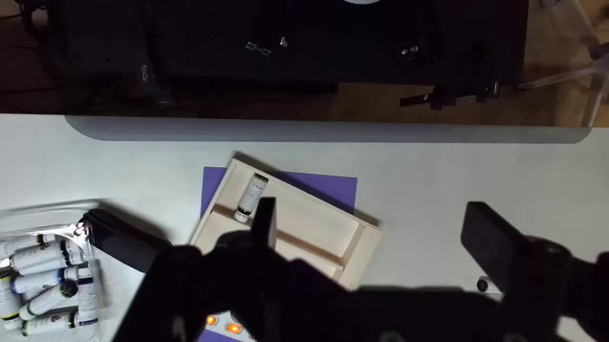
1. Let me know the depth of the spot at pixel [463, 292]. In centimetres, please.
9.8 cm.
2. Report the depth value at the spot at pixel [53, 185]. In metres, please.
0.486 m or so.
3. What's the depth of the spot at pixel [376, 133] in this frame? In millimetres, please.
603 mm from the camera.
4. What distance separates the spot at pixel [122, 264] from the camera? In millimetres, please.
Approximately 522 mm.
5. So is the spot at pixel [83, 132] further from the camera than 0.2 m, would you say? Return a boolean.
True
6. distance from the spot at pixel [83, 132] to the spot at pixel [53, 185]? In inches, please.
~3.3 in
